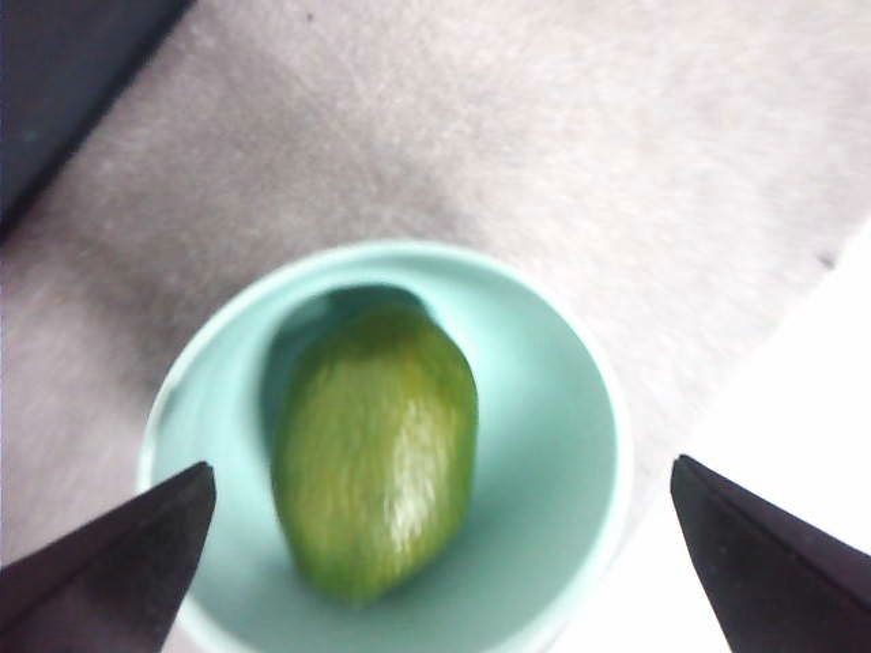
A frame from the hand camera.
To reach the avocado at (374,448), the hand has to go left.
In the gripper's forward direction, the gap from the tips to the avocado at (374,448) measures 34 mm.
